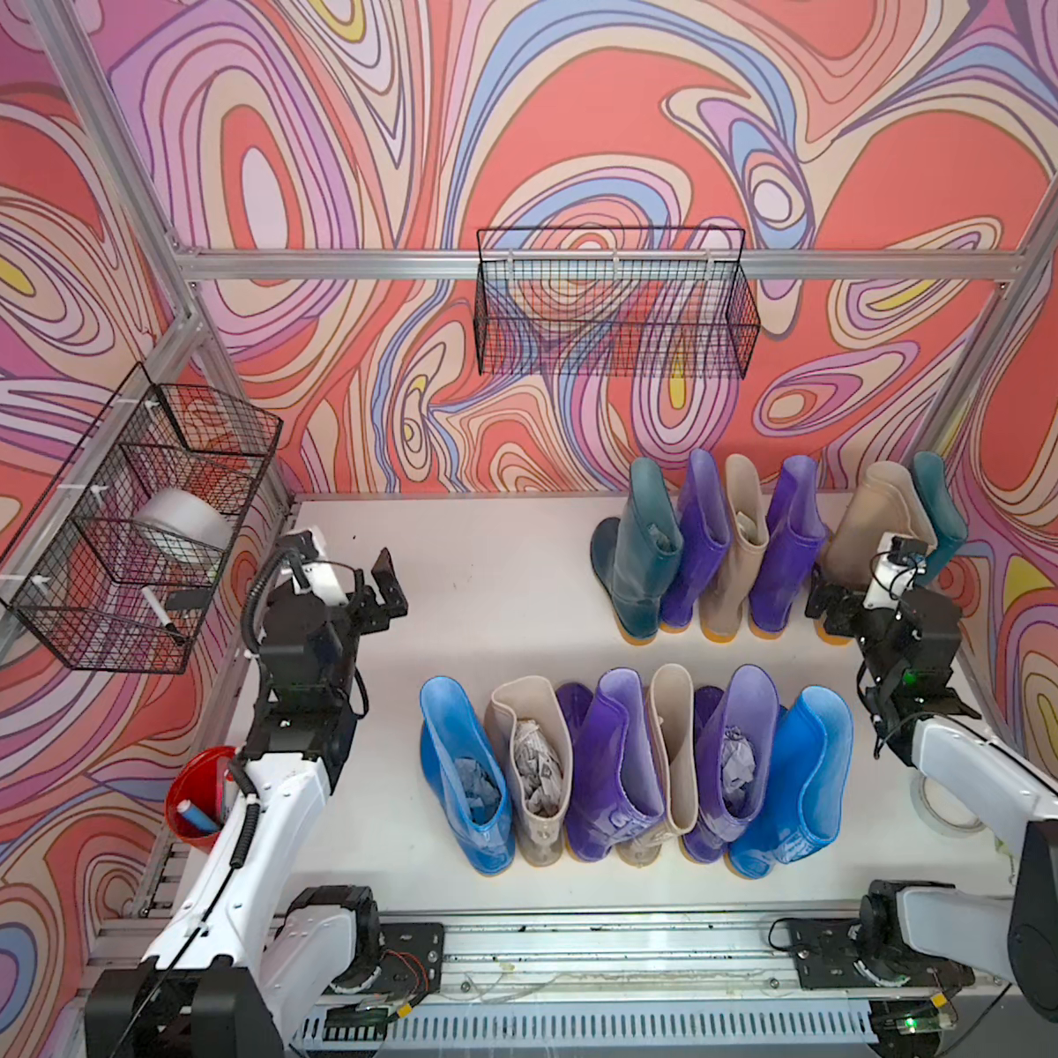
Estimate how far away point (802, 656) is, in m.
1.017
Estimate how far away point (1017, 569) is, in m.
0.950
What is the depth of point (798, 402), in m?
1.115
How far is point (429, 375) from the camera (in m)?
1.070
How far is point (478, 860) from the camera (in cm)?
77.8
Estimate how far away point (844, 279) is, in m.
0.959
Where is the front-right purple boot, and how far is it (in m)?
(734, 726), 0.754 m
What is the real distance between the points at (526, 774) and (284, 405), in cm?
76.4
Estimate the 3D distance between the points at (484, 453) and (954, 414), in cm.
81.5
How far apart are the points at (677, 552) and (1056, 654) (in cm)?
55.0
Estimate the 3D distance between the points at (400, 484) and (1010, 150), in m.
1.052
